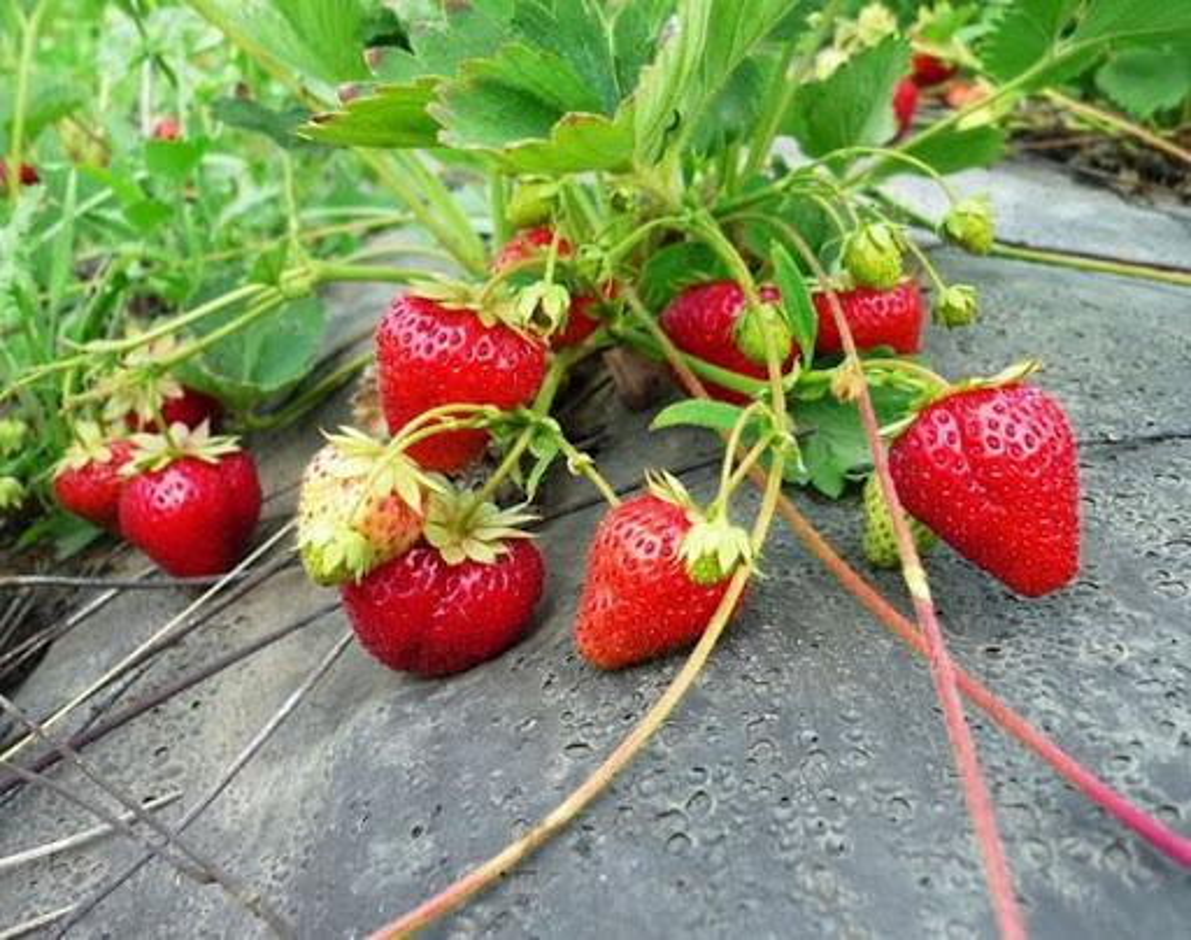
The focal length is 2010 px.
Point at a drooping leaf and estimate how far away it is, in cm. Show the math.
Location: (531, 115)
Edge pixels: (440, 89), (631, 143)
Size in pixels = sqrt((631 - 440)^2 + (143 - 89)^2) = 198 px
True size: about 3.6 cm
Depth = focal length * true size / size in pixels = 2010 * 3.6 / 198 = 36.5 cm
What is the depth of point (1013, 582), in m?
0.381
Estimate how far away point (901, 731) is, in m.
0.352
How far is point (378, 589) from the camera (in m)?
0.409
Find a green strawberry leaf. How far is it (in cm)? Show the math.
Location: (259, 354)
Edge pixels: (194, 387), (324, 319)
Size in pixels = sqrt((324 - 194)^2 + (387 - 319)^2) = 147 px
True size: about 4.2 cm
Depth = focal length * true size / size in pixels = 2010 * 4.2 / 147 = 57.4 cm
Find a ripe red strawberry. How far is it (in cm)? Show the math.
Location: (996, 482)
Edge pixels: (938, 401), (1066, 582)
Size in pixels = sqrt((1066 - 938)^2 + (582 - 401)^2) = 222 px
True size: about 4.2 cm
Depth = focal length * true size / size in pixels = 2010 * 4.2 / 222 = 38.0 cm
